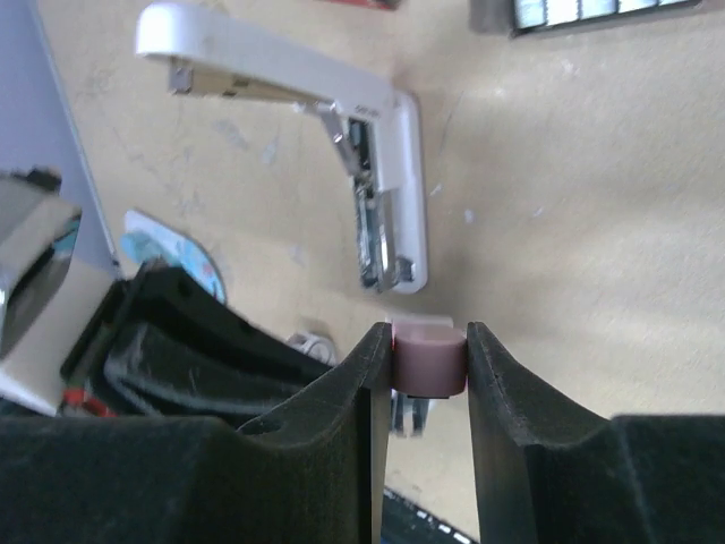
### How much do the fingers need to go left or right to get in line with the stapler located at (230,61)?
Should be 2.6in left.

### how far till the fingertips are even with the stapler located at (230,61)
Estimated 2.9in.

